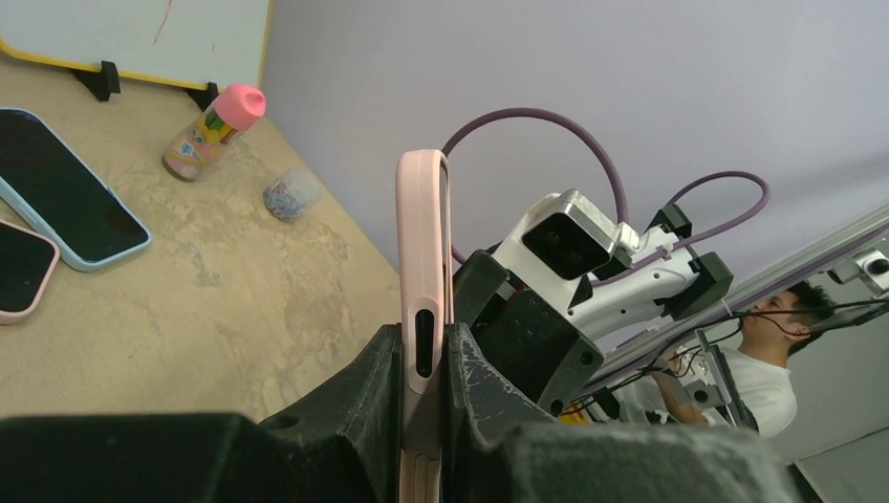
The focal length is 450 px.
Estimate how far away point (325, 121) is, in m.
0.764
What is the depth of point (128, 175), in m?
0.442
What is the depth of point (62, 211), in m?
0.354
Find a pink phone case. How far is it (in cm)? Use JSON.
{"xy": [420, 180], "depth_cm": 11.7}
